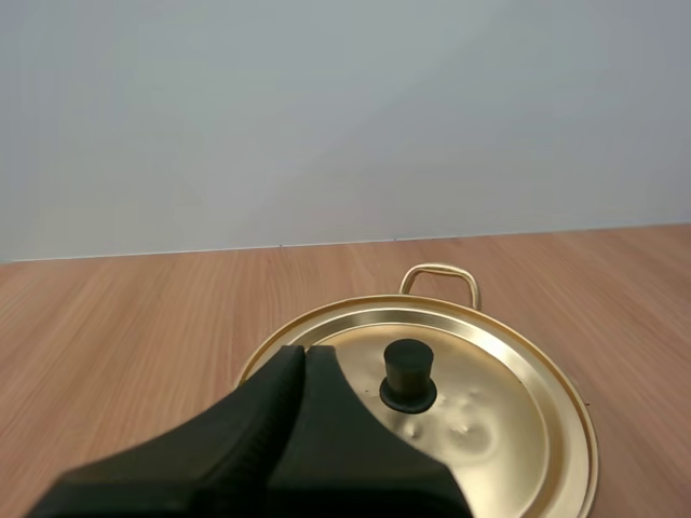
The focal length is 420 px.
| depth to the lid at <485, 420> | 0.19 m. |
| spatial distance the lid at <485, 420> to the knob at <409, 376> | 0.04 m. |
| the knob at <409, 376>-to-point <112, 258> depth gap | 0.29 m. |
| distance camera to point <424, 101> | 0.44 m. |
